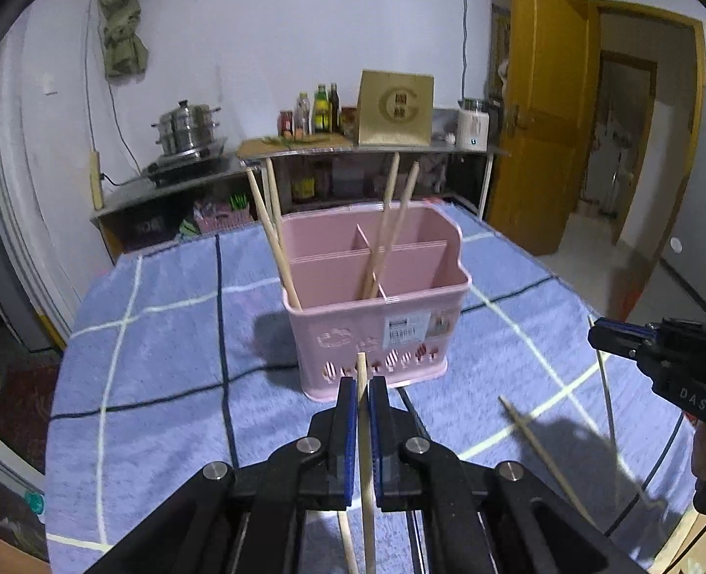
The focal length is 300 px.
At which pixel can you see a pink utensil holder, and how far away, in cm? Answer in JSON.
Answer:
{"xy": [376, 308], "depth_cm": 21.2}

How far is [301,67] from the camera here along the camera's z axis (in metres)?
1.175

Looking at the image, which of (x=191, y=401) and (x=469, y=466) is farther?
(x=191, y=401)

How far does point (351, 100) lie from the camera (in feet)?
4.378

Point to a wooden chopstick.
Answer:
(366, 480)

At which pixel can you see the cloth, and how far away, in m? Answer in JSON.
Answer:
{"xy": [480, 410], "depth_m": 0.248}

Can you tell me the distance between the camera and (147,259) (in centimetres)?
45.1

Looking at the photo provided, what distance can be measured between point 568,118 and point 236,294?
192.7cm

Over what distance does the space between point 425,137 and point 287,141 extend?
55.3 cm

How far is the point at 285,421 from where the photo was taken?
24.4 cm

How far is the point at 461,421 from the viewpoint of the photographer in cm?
24.1

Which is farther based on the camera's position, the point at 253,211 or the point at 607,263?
the point at 607,263

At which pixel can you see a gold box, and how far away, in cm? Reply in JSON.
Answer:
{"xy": [396, 108], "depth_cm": 100.6}

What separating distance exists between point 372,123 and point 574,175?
145.1 cm

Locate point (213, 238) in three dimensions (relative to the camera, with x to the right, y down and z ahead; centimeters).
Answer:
(-24.6, -8.8, 49.1)

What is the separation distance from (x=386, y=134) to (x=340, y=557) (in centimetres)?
123.2

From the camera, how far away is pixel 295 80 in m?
1.210

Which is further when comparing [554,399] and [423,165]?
[423,165]

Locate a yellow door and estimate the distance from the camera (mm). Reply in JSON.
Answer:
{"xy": [541, 111], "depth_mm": 1168}

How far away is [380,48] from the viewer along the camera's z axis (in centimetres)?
118.8

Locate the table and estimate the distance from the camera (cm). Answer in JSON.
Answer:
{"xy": [147, 357], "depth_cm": 29.5}

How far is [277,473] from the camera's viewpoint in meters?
0.064

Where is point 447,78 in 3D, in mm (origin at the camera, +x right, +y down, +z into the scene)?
(509, -1180, 1337)
